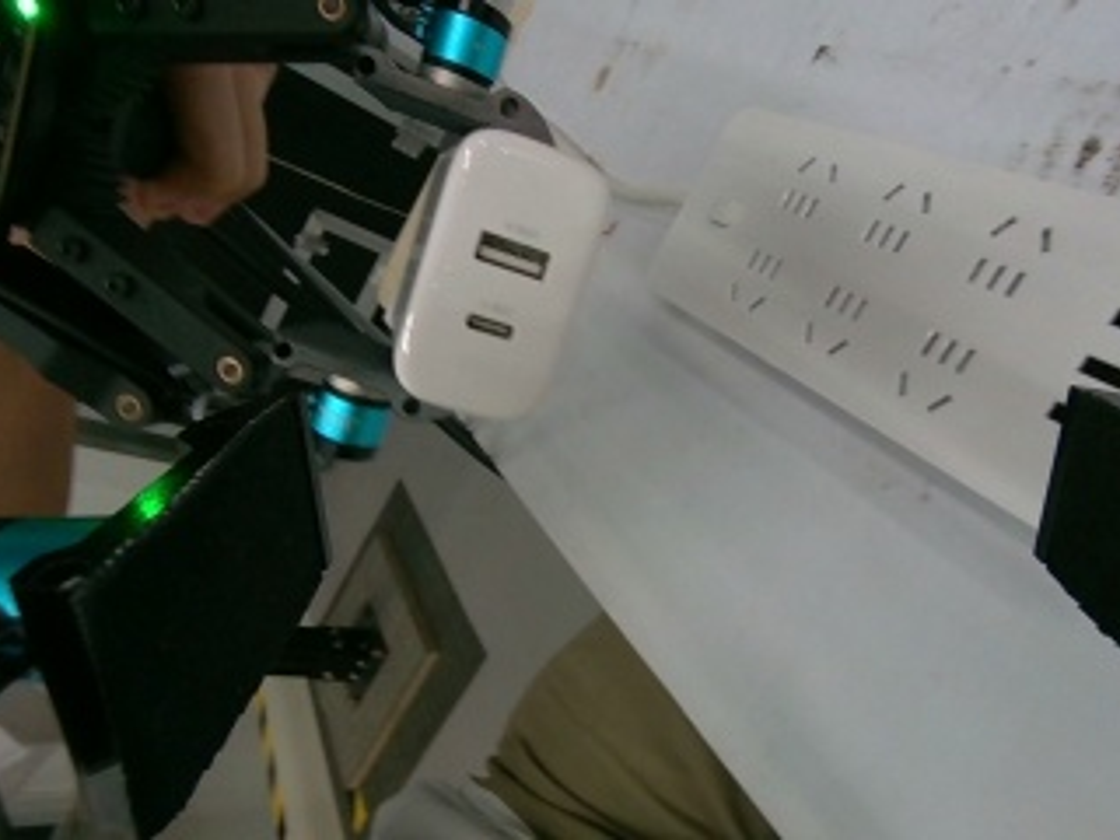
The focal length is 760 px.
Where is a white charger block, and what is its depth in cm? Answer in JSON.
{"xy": [516, 201], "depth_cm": 12.6}
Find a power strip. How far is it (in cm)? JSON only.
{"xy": [946, 288], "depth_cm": 23.2}
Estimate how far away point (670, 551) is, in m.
0.322
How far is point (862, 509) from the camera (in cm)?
26.3
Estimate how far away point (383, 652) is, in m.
1.979
